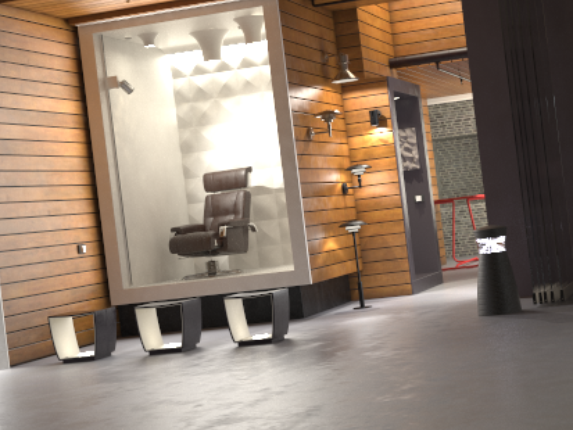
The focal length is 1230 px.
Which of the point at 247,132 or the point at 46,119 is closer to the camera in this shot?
the point at 46,119

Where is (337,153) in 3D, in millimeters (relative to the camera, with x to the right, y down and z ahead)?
(527, -632, 12614)

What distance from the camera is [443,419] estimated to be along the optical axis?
17.0ft

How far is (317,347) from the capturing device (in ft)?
28.9

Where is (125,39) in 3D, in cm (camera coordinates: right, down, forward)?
(-158, -174, 1249)

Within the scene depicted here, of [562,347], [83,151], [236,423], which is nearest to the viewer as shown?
[236,423]

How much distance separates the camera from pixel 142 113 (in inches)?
505

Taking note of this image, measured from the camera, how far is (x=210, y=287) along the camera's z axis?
11.7 meters

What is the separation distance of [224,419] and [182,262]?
24.0 feet

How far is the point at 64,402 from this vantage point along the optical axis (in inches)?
298

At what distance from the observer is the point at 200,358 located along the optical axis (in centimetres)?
913

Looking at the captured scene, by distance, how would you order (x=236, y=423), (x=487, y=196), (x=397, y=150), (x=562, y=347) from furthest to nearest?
(x=397, y=150), (x=487, y=196), (x=562, y=347), (x=236, y=423)

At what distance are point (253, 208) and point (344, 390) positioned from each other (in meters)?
6.99

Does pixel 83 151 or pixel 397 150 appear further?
pixel 397 150

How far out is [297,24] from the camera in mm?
11875

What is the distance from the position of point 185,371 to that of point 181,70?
18.9ft

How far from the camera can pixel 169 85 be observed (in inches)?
532

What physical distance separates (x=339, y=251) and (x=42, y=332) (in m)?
3.00

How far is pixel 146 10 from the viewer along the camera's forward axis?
38.2 ft

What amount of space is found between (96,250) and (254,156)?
217 centimetres

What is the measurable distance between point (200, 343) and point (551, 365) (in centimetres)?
460

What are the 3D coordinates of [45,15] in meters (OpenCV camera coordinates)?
(-2.18, -1.82, 11.60)

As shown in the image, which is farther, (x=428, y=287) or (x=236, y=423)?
(x=428, y=287)
